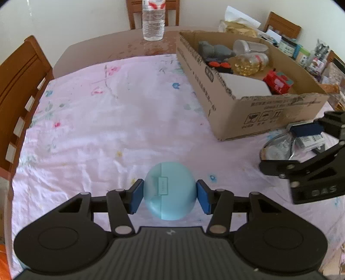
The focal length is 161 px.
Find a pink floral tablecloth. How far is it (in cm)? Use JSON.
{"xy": [103, 129], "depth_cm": 21.3}
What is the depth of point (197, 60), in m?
0.211
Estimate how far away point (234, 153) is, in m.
0.201
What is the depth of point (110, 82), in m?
0.278
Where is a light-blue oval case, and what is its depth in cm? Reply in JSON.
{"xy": [169, 191], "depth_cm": 13.3}
